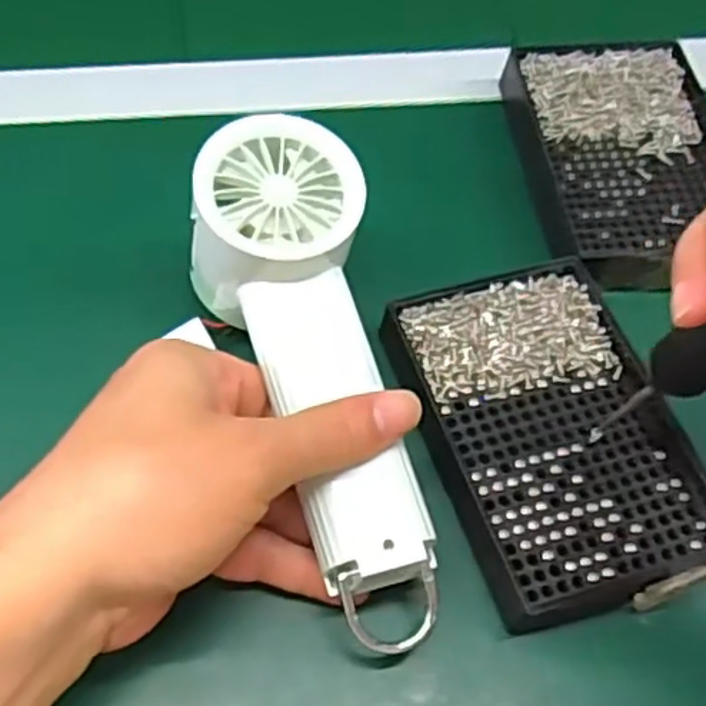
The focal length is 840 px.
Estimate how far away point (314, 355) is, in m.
0.285
